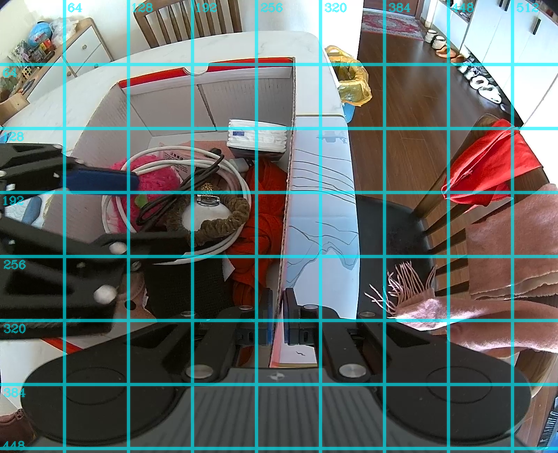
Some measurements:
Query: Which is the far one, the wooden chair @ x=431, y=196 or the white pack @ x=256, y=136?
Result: The wooden chair.
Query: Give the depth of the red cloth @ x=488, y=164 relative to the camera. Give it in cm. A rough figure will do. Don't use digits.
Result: Thirty-two centimetres.
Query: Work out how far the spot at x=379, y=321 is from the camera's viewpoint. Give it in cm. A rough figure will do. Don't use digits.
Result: Eight centimetres.
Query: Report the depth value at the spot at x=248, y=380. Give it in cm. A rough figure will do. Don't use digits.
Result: Five centimetres.
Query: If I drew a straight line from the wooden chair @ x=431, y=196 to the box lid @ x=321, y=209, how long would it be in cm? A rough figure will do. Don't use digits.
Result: Forty-two centimetres.
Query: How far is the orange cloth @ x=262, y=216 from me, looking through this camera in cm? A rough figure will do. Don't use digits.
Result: Twenty-two centimetres.
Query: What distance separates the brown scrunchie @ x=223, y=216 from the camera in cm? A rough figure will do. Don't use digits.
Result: Twenty-one centimetres.
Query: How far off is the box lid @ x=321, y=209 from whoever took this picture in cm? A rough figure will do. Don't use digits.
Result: Twenty-seven centimetres.
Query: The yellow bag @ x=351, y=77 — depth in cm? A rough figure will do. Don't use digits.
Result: One hundred eight centimetres.
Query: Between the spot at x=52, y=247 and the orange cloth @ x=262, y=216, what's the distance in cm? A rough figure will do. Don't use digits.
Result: Seventeen centimetres.
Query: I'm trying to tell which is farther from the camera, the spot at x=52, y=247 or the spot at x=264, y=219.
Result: The spot at x=264, y=219.
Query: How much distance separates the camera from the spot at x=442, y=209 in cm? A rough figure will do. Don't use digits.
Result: Fifty-six centimetres.
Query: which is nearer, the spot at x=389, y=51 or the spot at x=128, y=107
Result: The spot at x=128, y=107.
